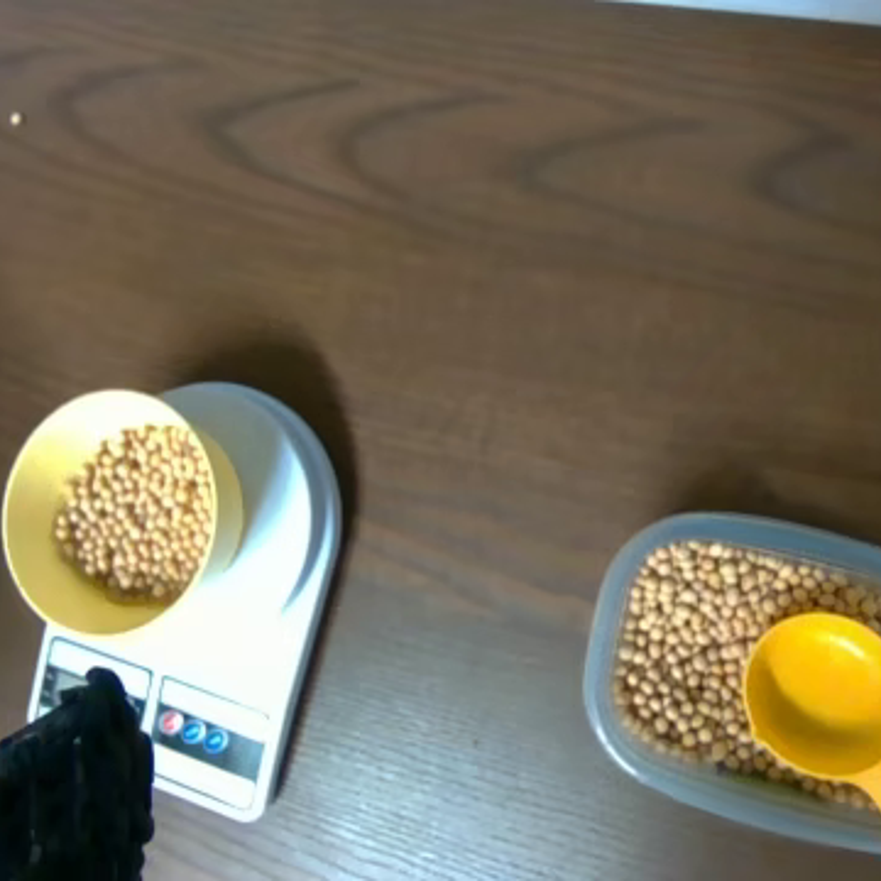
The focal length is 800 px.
Is the pale yellow bowl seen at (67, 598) right of the gripper or left of it?
left
Estimate the straight-line distance from the gripper tips to the yellow scoop seen at (828, 693).
0.283 metres
The white scale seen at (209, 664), left or right of the fingertips, and how much?
0.162 metres left
how much further forward from the fingertips to the white scale
0.261 metres
